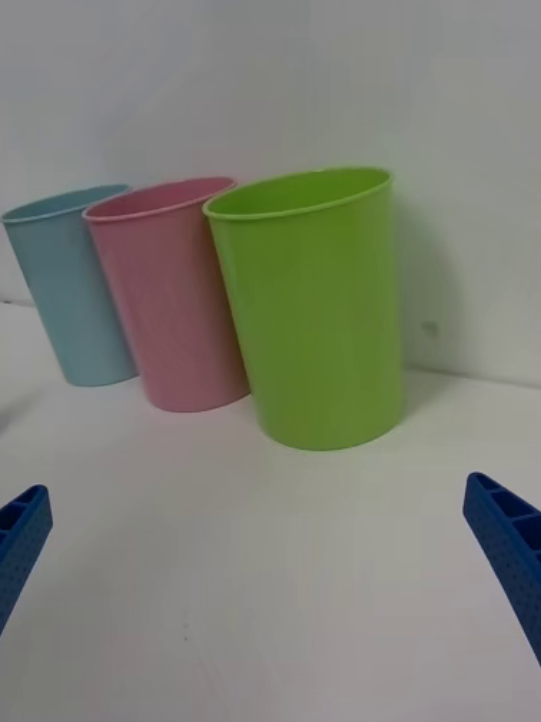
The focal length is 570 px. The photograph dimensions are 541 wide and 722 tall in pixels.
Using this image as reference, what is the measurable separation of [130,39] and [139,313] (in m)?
0.330

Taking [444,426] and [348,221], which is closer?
[348,221]

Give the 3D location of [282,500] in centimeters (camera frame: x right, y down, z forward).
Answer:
(1.0, 11.5, 47.3)

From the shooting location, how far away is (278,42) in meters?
0.530

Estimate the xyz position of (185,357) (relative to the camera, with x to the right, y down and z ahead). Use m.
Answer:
(-0.089, -0.004, 0.589)

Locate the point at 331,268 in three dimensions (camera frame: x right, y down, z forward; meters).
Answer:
(0.047, -0.072, 0.436)

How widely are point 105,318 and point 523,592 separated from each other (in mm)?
615

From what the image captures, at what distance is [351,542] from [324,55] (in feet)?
1.406

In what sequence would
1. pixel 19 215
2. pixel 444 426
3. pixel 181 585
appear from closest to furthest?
pixel 181 585 < pixel 444 426 < pixel 19 215

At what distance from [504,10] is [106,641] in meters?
0.540

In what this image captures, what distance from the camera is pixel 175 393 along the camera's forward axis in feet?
2.015

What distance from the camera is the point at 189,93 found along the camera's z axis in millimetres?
615

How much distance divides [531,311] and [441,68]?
0.752 feet

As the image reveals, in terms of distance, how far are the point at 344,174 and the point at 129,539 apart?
0.382 meters

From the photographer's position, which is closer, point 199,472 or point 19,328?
point 199,472

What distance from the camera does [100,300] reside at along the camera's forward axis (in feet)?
2.167

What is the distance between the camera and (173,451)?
56.3 centimetres

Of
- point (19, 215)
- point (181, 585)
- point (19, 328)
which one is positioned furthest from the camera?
point (19, 328)

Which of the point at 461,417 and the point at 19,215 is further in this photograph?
the point at 19,215

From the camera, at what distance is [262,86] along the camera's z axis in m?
0.561

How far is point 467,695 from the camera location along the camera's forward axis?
310 mm

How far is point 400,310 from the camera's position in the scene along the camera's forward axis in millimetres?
593

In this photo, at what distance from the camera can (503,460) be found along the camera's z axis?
467mm
